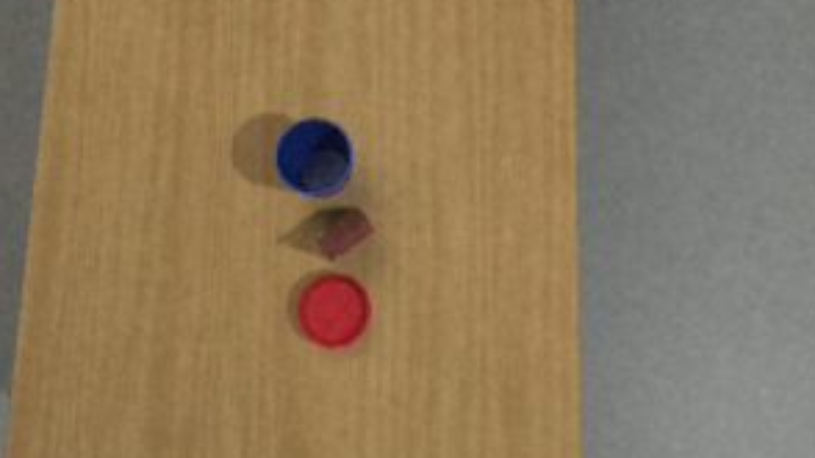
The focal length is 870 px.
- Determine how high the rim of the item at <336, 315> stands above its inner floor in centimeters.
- 1.3 cm
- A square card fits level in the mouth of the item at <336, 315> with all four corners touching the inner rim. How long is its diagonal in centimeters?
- 6.7 cm
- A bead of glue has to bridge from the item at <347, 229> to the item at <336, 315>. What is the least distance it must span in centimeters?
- 1.2 cm
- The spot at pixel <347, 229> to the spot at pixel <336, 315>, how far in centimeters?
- 9.7 cm
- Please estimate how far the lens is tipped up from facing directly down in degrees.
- 9°
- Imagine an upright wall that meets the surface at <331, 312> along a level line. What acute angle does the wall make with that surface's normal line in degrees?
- 0°
